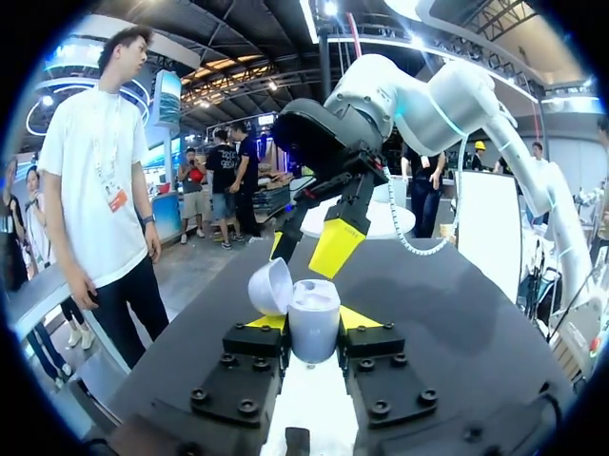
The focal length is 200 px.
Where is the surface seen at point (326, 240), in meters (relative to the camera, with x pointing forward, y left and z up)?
(0.134, -0.009, -0.006)

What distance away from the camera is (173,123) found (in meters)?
2.257

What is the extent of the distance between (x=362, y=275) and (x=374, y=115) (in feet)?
1.075

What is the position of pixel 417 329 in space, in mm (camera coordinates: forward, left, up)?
(256, -162, -151)

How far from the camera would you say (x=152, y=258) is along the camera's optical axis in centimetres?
57.0

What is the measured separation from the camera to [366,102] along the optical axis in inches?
7.63

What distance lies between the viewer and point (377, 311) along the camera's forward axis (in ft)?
1.023

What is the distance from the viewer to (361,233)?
131 mm

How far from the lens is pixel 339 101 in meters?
0.208

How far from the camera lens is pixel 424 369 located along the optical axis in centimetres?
18.1

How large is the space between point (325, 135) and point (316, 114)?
0.073 ft

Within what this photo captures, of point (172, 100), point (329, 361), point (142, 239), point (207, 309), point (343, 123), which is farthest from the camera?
point (172, 100)

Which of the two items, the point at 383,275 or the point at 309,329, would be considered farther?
the point at 383,275

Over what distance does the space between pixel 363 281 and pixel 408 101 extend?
35.1 cm

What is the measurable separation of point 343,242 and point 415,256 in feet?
1.475

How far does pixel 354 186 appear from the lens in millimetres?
149

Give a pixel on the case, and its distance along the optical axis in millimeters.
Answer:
(314, 322), 83 millimeters

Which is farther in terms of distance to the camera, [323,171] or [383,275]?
[383,275]
